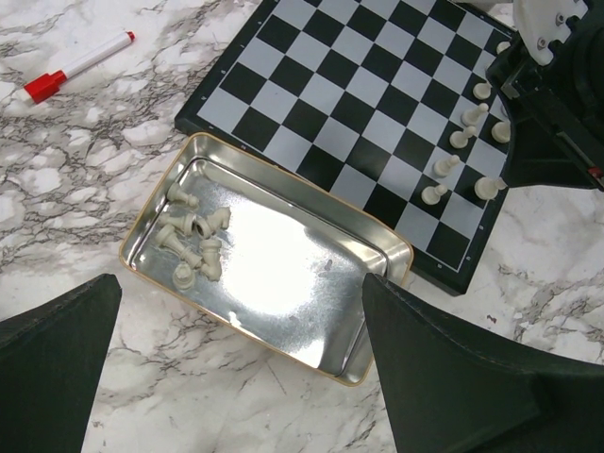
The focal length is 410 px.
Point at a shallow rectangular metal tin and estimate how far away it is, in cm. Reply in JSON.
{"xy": [304, 244], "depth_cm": 34.2}
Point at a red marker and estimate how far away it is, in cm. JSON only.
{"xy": [42, 87], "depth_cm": 33.5}
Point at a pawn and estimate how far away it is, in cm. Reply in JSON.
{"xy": [460, 137], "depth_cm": 36.6}
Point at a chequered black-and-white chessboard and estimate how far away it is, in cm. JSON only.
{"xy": [334, 90], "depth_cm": 36.6}
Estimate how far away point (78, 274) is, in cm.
31.5
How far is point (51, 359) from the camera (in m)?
0.10
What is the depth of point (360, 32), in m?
0.39
